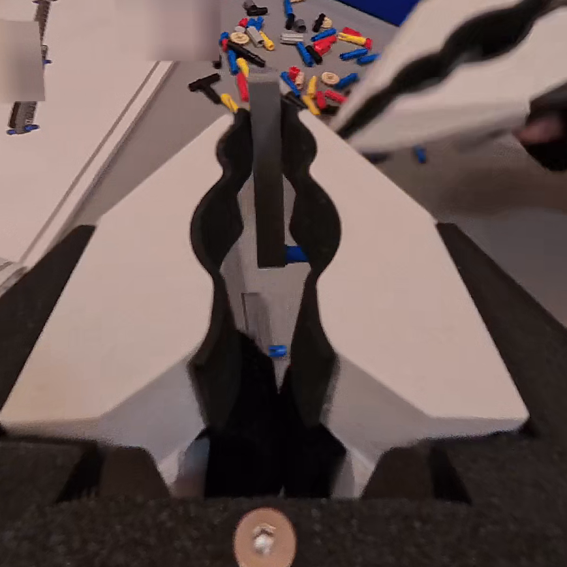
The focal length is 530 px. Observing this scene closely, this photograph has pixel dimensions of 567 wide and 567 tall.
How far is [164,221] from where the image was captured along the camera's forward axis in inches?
3.78

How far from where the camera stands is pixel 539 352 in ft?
0.25

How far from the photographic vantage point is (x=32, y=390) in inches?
2.80

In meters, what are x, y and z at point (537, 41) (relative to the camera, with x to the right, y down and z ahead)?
(0.087, -0.084, 0.168)

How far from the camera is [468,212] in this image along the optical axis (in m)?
0.31

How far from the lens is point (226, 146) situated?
4.58 inches

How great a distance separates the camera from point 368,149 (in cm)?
18.6

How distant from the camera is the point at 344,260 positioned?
0.09m

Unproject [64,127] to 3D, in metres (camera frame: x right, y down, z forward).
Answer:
(-0.117, -0.085, 0.266)

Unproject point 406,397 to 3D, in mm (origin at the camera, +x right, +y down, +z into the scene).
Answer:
(15, 13, 71)

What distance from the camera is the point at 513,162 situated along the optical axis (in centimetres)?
34.9

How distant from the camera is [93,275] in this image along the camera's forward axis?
86mm
